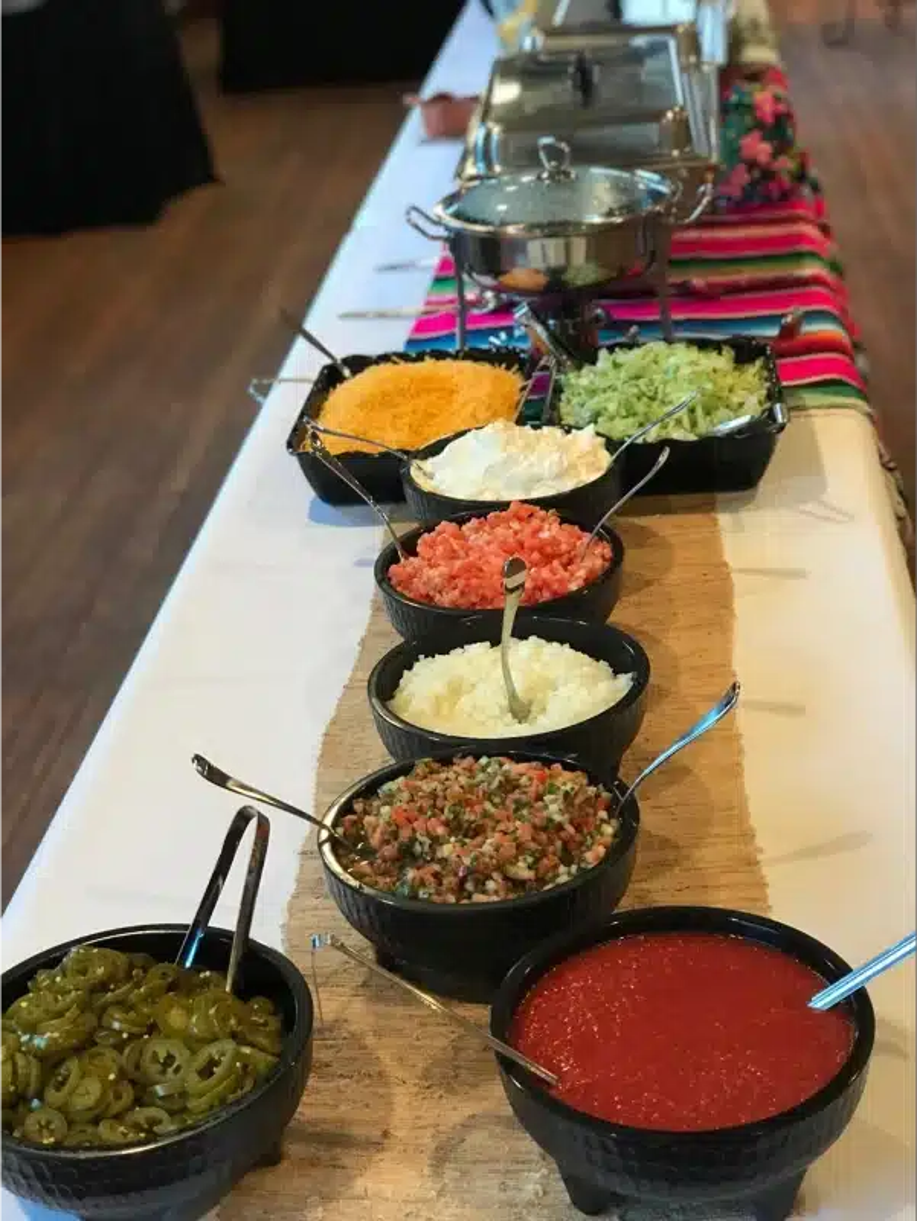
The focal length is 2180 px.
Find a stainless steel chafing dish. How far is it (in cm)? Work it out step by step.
Position in the image: (600, 106)
Edge pixels: (475, 118), (713, 96)
Span in pixels = sqrt((713 - 475)**2 + (118 - 96)**2) = 239 px
Real span ~ 31.6 cm
Distance from the camera = focal length * real span / span in pixels = 2180 * 31.6 / 239 = 288.2 cm
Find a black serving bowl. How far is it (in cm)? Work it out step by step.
Position in the image: (475, 928)
Edge pixels: (350, 922), (627, 879)
Span in pixels = sqrt((627 - 350)**2 + (922 - 879)**2) = 280 px
Real span ~ 18.2 cm
Distance from the camera = focal length * real span / span in pixels = 2180 * 18.2 / 280 = 141.7 cm
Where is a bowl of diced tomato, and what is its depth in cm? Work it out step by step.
Position in the image: (478, 860)
Edge pixels: (328, 890), (637, 829)
Span in pixels = sqrt((637 - 328)**2 + (890 - 829)**2) = 315 px
Real span ~ 20.7 cm
Distance from the camera = focal length * real span / span in pixels = 2180 * 20.7 / 315 = 143.3 cm
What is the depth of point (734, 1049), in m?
1.299
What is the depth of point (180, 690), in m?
1.878
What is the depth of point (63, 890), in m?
1.628
